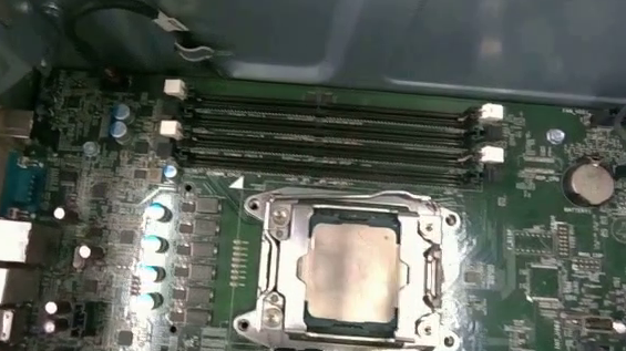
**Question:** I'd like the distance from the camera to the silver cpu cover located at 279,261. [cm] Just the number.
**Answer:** 20.0

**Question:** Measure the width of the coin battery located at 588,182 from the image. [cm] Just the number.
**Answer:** 2.3

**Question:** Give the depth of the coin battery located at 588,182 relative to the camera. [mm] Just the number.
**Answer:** 206

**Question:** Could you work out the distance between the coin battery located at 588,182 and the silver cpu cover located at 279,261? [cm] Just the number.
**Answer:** 15.2

